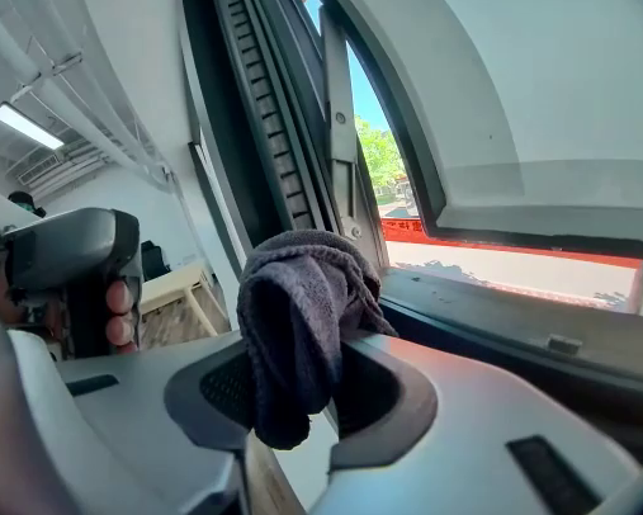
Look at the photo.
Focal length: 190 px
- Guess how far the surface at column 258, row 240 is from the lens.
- About 5.7in.
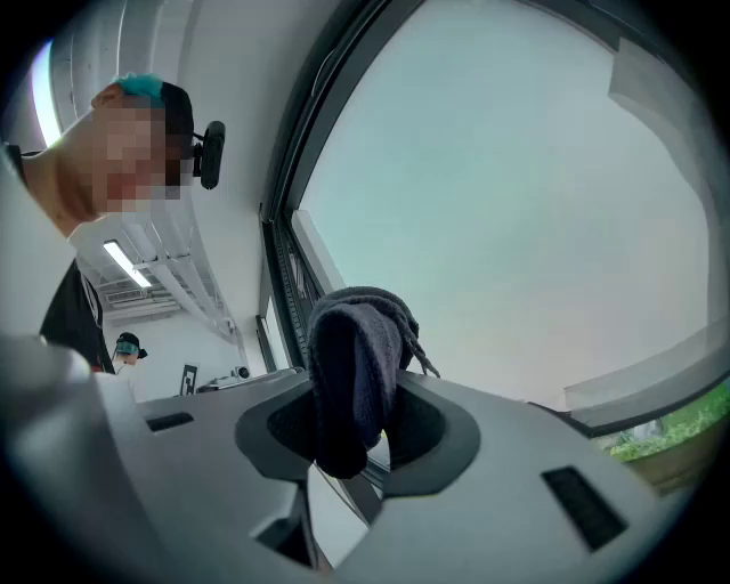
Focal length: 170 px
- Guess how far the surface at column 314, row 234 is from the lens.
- About 20.1in.
